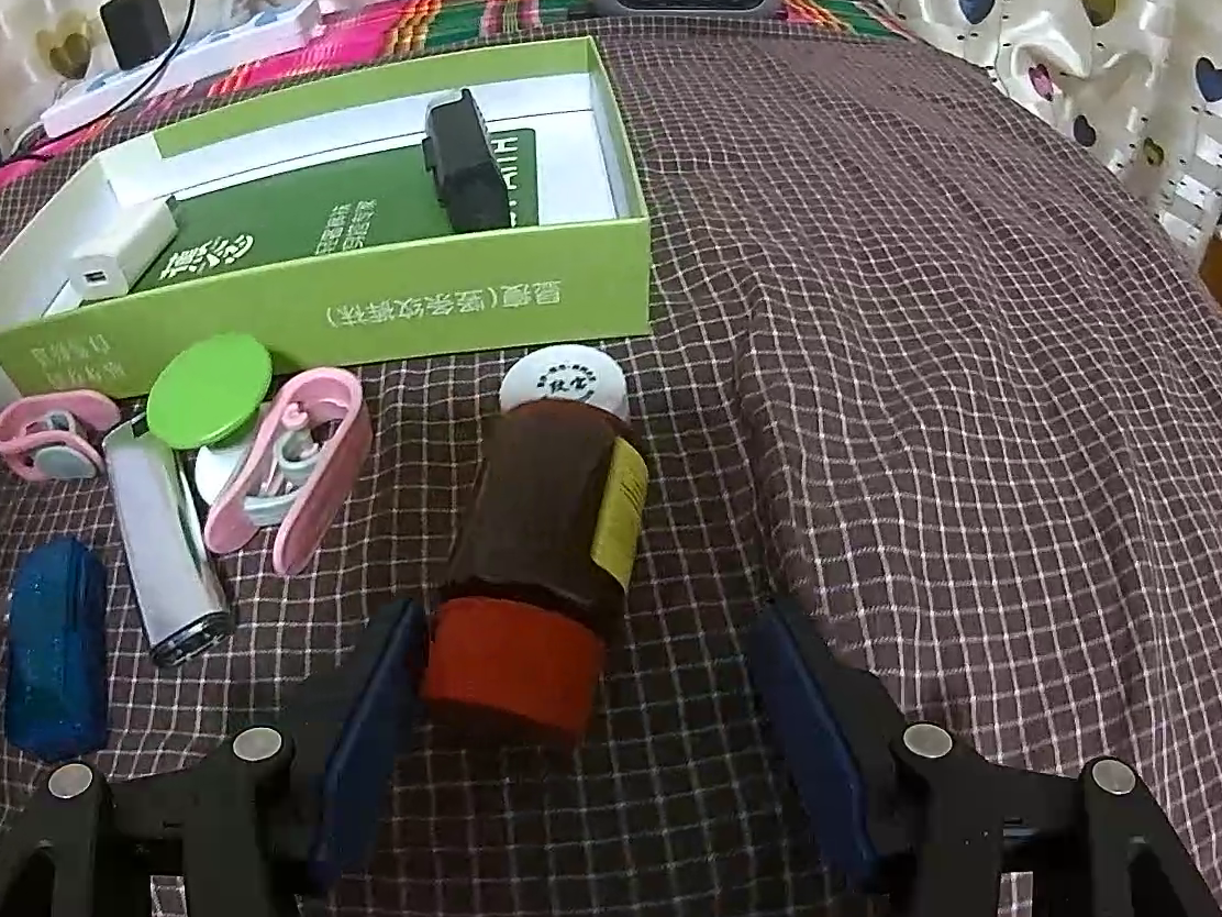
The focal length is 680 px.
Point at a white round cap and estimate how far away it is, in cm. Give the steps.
Location: (562, 372)
Edge pixels: (507, 374), (627, 385)
Apparent span = sqrt((627 - 507)^2 + (385 - 374)^2) = 121 px
True span ≈ 2.6 cm
Depth = focal length * true span / apparent span = 680 * 2.6 / 121 = 14.6 cm
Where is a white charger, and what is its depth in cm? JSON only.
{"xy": [103, 267], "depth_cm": 19.6}
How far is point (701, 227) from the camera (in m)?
0.197
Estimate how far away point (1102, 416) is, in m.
0.138
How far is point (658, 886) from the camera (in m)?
0.091
